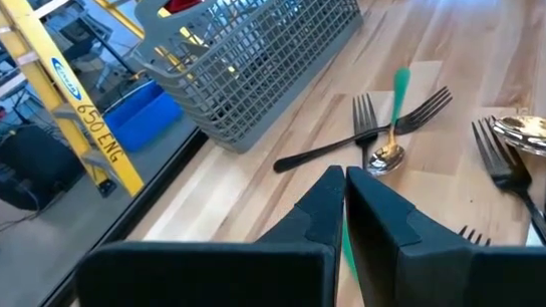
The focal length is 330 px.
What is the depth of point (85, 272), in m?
0.035
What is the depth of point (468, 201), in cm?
25.0
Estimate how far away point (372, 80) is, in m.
0.415
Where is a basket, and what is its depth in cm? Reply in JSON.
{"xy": [235, 52], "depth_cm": 38.9}
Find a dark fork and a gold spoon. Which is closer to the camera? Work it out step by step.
Dark fork: pixel (505, 166), depth ≈ 25.1 cm
Gold spoon: pixel (386, 158), depth ≈ 30.7 cm
Compare the depths: 25.1 < 30.7
Closer: dark fork
